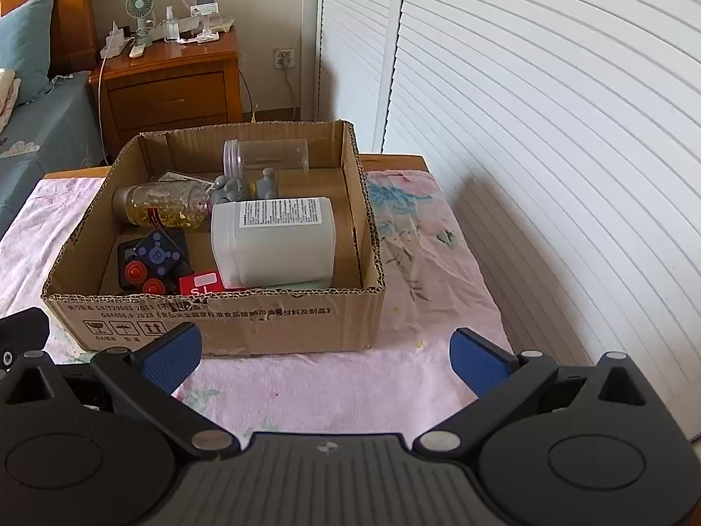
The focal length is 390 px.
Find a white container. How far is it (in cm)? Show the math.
Position in the image: (266, 242)
Endpoints: (211, 243), (334, 242)
Apparent size = √((334 - 211)² + (243 - 242)²) = 123 px
Actual size ≈ 8.4 cm
Distance from the camera = focal length × actual size / apparent size = 390 × 8.4 / 123 = 26.6 cm
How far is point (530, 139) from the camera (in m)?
0.411
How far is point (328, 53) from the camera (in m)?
1.300
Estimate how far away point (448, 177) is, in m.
0.623
